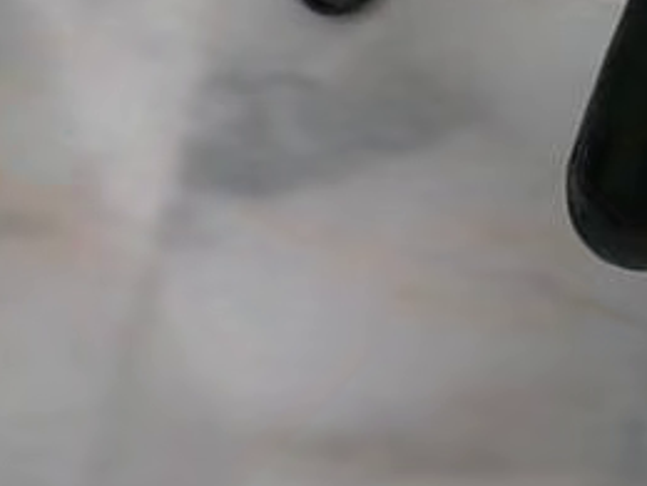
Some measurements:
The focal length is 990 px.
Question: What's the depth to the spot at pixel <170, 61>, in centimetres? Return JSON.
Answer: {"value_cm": 58.7}

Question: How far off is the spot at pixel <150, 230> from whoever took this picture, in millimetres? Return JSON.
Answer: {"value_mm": 591}

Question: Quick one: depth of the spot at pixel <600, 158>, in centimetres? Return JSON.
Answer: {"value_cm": 10.0}

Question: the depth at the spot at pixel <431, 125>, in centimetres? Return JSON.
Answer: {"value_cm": 60.0}

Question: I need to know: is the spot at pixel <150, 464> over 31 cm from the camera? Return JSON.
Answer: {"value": true}

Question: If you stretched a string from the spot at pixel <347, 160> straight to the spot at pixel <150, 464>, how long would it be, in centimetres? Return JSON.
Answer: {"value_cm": 21.7}

